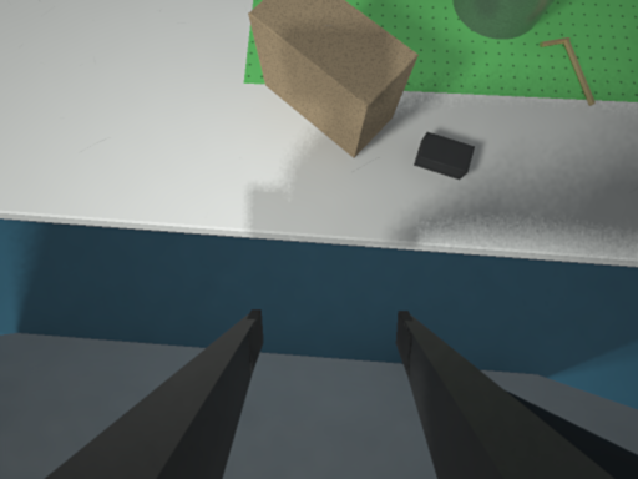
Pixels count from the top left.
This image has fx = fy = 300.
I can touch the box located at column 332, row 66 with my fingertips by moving 0.1 centimetres to the right, 14.1 centimetres up and 9.4 centimetres forward.
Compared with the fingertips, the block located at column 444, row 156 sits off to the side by 9.7 centimetres to the right.
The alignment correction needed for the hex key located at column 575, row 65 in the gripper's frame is 23.4 centimetres to the right and 16.6 centimetres up.
